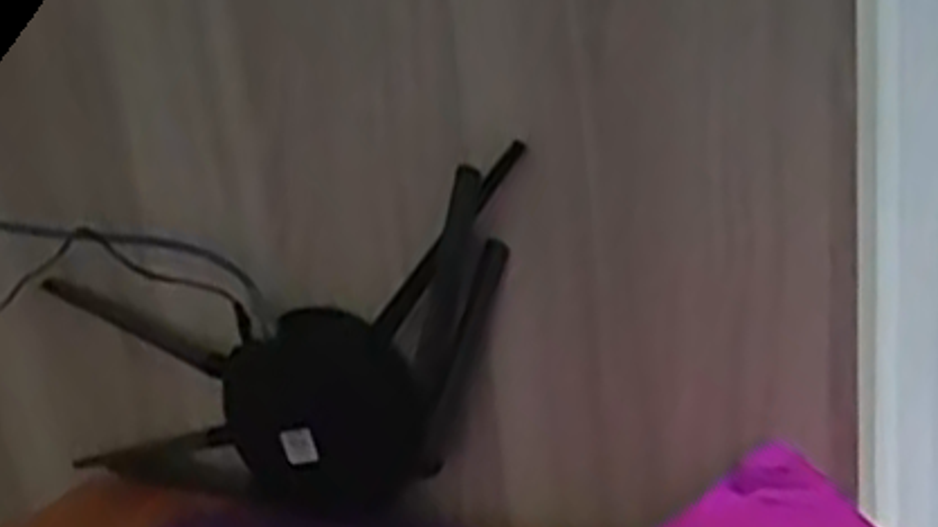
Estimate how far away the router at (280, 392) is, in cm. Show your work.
Edge pixels: (44, 289), (526, 147)
Actual span ≈ 27.5 cm
Span in pixels = √((526 - 44)² + (289 - 147)²) = 502 px
Focal length ≈ 1390 px
Distance from the camera = focal length × actual span / span in pixels = 1390 × 27.5 / 502 = 76.1 cm
